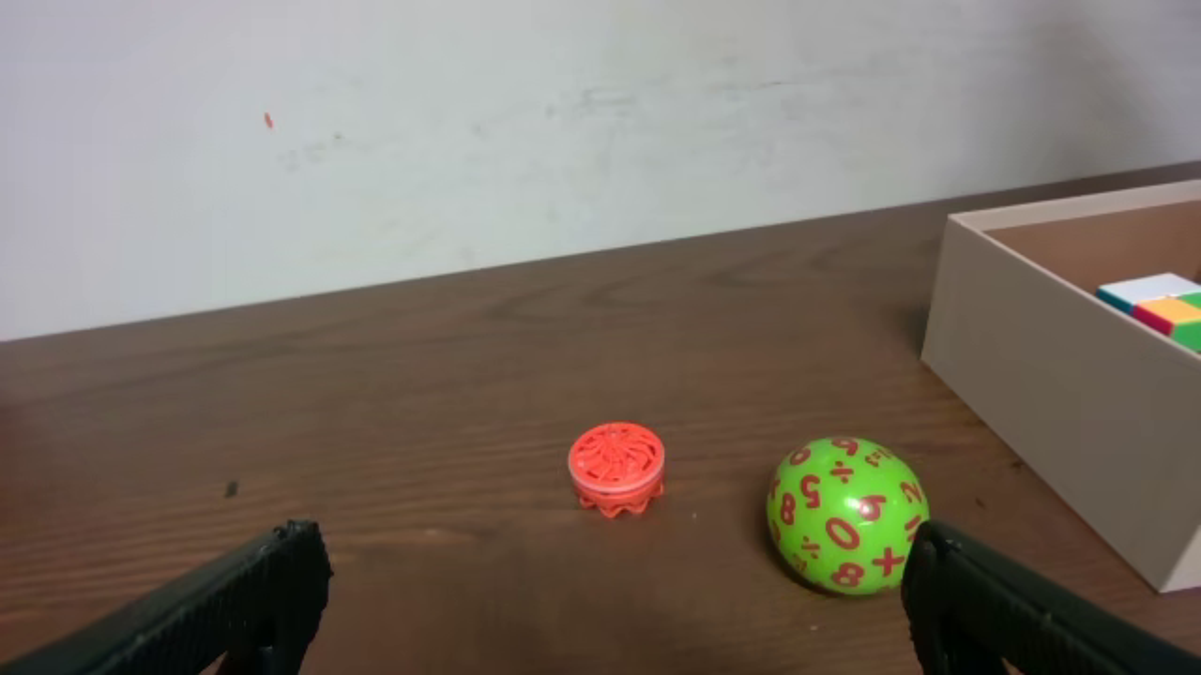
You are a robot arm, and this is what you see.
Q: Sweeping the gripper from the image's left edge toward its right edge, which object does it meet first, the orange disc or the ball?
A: the orange disc
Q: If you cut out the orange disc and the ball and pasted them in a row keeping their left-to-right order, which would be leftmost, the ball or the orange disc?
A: the orange disc
